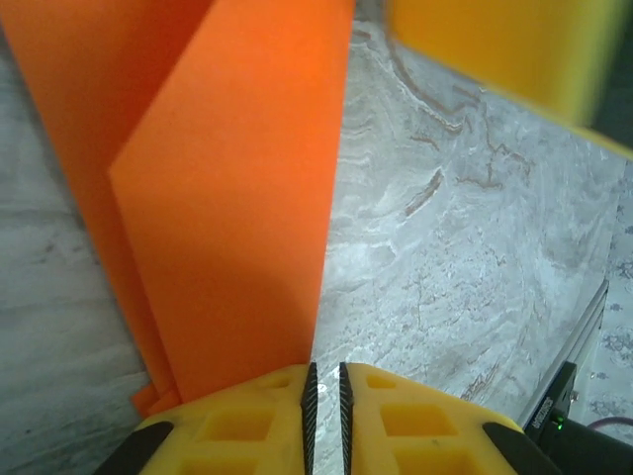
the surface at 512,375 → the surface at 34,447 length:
263 mm
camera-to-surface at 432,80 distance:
117 mm
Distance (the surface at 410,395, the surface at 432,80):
91 mm
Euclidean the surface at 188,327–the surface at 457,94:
112 mm
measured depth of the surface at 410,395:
71 mm
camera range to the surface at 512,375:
251 mm
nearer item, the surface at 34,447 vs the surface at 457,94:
the surface at 34,447
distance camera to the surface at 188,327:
69 mm
